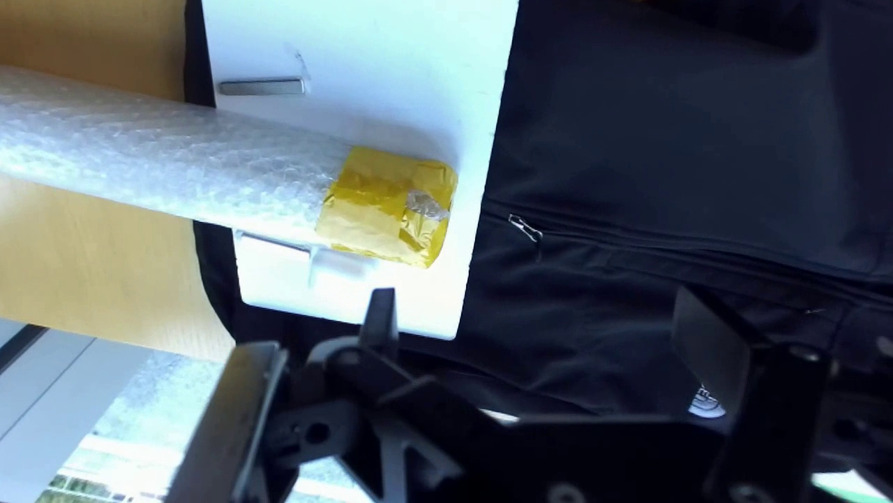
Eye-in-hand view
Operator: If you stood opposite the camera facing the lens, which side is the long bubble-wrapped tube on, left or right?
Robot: Right.
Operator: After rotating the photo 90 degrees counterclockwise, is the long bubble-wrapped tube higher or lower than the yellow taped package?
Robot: Lower.
